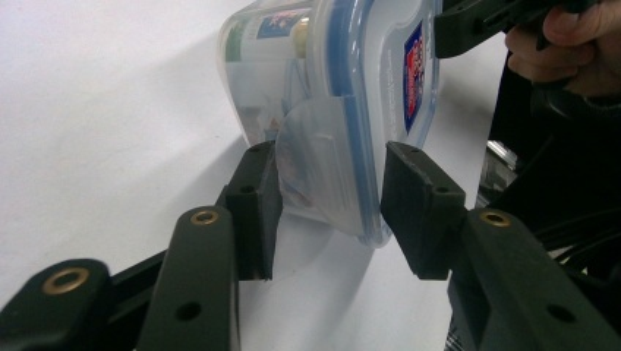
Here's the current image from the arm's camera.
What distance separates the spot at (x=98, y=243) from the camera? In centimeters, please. 10.7
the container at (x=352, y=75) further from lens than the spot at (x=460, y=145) no
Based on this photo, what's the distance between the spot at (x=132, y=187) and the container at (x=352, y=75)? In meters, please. 0.091
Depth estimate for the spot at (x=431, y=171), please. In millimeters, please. 86
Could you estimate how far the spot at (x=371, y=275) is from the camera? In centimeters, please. 14.8
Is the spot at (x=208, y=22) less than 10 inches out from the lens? yes
